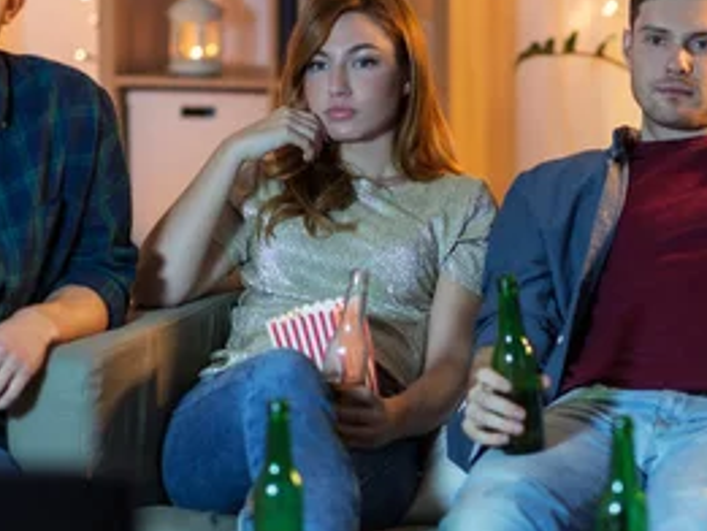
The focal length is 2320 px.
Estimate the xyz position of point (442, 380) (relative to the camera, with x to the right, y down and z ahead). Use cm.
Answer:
(12, 15, 310)

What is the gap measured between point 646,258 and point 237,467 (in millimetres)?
614

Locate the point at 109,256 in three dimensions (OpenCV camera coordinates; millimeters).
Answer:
(-335, -13, 3214)

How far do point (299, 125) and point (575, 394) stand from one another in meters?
0.55

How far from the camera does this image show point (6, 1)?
3177 mm

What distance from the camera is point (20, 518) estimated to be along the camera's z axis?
116 cm

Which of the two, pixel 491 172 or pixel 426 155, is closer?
pixel 426 155

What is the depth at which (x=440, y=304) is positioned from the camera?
10.4 ft

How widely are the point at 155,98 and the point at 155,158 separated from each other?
137 millimetres

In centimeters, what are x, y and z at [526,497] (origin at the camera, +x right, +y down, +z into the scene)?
(21, 28, 279)

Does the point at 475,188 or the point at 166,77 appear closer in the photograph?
the point at 475,188

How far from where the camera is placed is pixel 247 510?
2.83 metres

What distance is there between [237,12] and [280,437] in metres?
3.40

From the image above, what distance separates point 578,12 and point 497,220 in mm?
1854

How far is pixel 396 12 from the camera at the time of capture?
326cm

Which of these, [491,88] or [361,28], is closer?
[361,28]

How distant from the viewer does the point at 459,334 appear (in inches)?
124

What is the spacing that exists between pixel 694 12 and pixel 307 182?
23.4 inches

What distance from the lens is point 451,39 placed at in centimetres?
501

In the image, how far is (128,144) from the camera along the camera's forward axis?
533cm

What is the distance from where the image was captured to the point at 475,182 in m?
3.27
